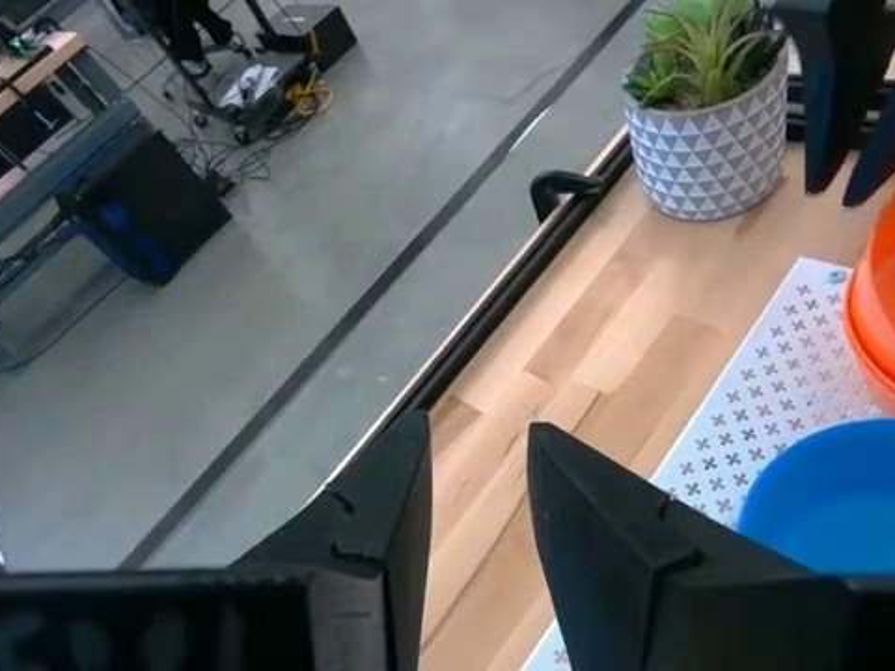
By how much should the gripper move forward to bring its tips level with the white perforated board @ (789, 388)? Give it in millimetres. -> roughly 189 mm
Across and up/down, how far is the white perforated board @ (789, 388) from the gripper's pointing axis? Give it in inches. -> right: 7.1 in, down: 2.9 in
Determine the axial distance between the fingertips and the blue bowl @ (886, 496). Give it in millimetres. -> roughly 116 mm
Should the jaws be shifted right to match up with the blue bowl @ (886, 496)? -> yes
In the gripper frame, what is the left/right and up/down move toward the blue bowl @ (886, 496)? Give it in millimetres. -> right: 182 mm, down: 90 mm
